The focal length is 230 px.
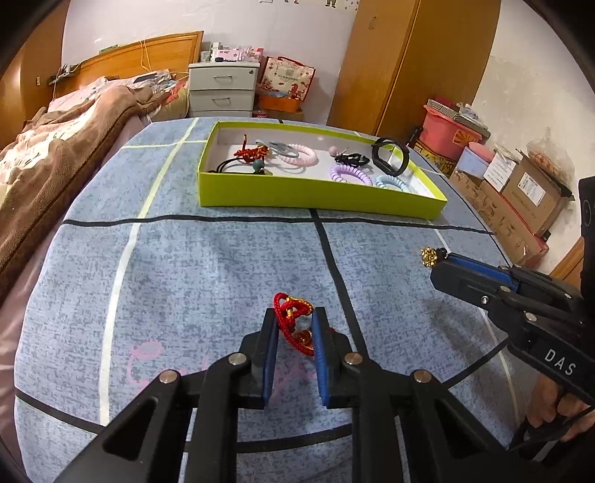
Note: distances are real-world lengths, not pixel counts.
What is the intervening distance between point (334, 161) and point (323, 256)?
0.18 meters

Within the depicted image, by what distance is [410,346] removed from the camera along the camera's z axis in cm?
13.7

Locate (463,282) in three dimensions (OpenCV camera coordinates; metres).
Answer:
(0.096, 0.015, 0.103)

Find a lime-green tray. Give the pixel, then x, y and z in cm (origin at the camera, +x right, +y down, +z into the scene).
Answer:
(320, 195), at (2.4, -5.4, 19.9)

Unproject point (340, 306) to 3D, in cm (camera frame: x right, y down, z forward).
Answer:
(3.2, 3.4, 15.0)

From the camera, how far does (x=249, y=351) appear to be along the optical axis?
0.285 ft

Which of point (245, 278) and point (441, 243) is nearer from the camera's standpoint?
point (245, 278)

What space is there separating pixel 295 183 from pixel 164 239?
115mm

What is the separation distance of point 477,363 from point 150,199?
328 millimetres

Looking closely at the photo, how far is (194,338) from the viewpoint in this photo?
0.383ft

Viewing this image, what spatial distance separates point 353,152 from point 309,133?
0.08 meters

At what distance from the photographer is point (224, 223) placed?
0.18m

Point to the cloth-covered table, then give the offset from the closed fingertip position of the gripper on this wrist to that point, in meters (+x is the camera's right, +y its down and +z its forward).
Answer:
(186, 279), offset (-0.071, -0.019, 0.010)

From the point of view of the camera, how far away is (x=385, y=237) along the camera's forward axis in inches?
8.06

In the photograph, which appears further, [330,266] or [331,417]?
[330,266]

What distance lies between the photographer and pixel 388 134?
0.99 m

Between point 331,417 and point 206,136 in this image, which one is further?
point 206,136

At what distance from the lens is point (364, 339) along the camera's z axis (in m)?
0.13

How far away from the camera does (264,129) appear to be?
27.7 centimetres
